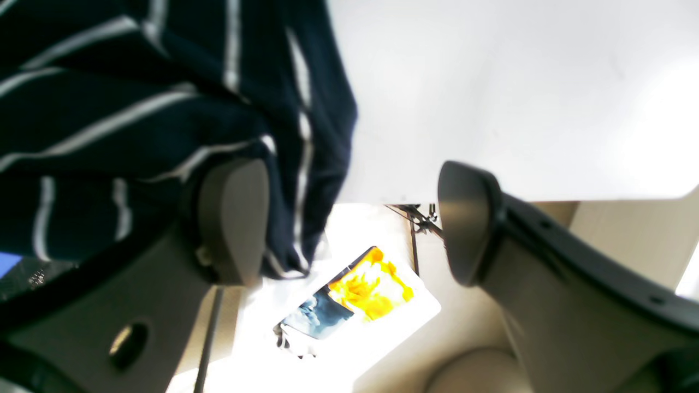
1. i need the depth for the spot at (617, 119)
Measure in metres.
~0.191m
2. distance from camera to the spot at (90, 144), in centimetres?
~11.6cm
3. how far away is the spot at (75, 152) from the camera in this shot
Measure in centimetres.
~11.6cm
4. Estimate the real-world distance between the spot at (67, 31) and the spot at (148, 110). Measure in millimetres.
~35mm
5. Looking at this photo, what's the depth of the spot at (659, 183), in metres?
~0.227m
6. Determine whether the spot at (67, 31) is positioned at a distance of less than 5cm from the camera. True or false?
False
